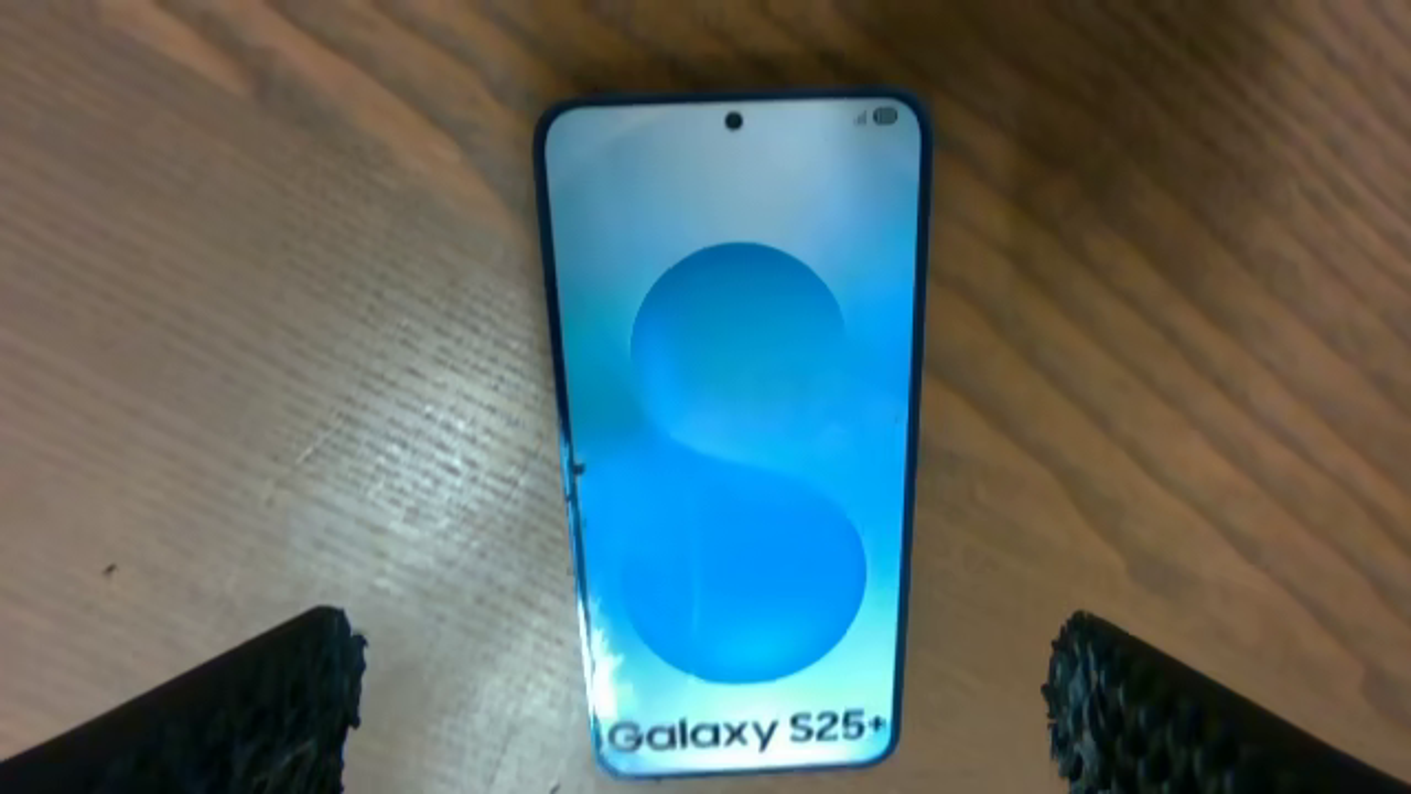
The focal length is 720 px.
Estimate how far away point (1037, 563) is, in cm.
17.6
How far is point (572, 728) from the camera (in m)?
0.183
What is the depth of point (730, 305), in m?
0.145
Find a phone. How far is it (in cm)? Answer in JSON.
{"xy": [737, 206], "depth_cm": 13.9}
